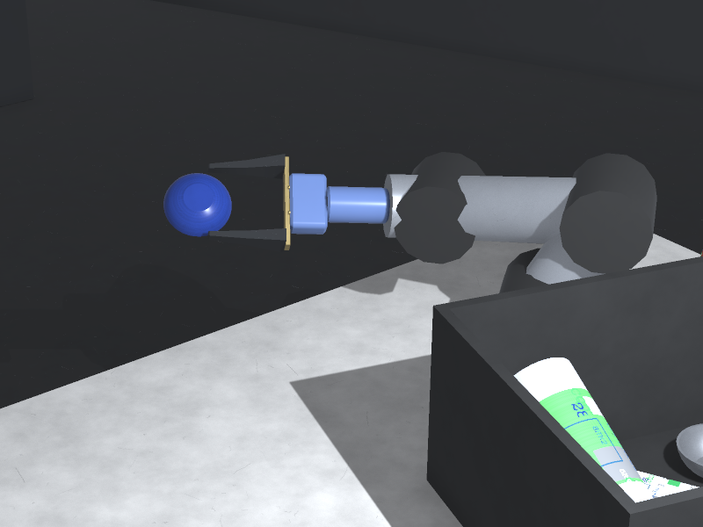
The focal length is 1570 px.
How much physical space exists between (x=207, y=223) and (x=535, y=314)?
458mm

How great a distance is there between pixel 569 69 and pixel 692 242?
1.25 metres

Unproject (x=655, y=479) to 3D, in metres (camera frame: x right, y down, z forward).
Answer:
(0.335, 0.238, 1.735)

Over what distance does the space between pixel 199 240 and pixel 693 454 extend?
85.11 inches

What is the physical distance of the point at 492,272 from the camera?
221.5 centimetres

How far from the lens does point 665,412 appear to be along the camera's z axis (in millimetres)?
1830

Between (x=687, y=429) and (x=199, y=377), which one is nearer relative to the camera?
(x=687, y=429)

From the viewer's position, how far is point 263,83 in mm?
4778

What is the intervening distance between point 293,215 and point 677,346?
1.614 feet

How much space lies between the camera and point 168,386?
6.331 feet

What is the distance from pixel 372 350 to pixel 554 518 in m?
0.59

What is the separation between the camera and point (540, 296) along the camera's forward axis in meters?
1.69

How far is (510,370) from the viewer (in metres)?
1.72

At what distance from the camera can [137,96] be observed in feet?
15.33

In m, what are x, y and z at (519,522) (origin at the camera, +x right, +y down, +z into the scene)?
(0.164, 0.253, 1.537)

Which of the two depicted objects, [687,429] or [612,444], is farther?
[687,429]

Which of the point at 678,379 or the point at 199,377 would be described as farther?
the point at 199,377

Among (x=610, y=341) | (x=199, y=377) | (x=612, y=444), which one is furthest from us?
(x=199, y=377)

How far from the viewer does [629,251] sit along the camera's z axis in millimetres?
1797

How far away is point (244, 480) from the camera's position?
5.742 feet

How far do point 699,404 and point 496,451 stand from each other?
38.6 centimetres

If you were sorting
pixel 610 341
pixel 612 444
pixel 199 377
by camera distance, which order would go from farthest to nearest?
1. pixel 199 377
2. pixel 610 341
3. pixel 612 444

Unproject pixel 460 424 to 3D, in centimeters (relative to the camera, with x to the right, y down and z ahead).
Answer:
(11.3, 16.8, 163.9)
